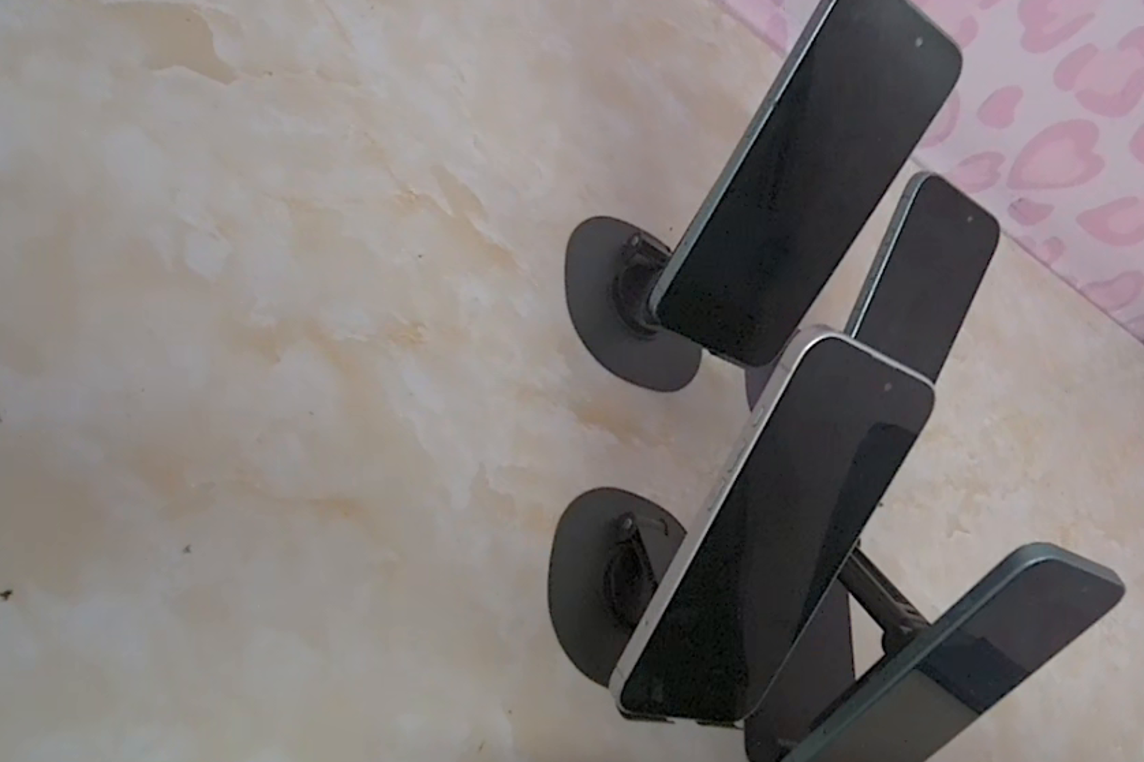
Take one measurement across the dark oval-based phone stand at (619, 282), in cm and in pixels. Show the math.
True span ~ 8.3 cm
Edges: (598, 216), (653, 389)
Apparent span = sqrt((653 - 598)**2 + (389 - 216)**2) = 182 px
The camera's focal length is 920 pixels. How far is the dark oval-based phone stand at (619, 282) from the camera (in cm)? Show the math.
Distance = focal length * true span / apparent span = 920 * 8.3 / 182 = 42.0 cm
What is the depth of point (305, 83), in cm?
36.0
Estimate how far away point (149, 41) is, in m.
0.324
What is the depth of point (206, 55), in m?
0.337
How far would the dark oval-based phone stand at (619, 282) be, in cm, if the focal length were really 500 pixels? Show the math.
Distance = focal length * true span / apparent span = 500 * 8.3 / 182 = 22.8 cm
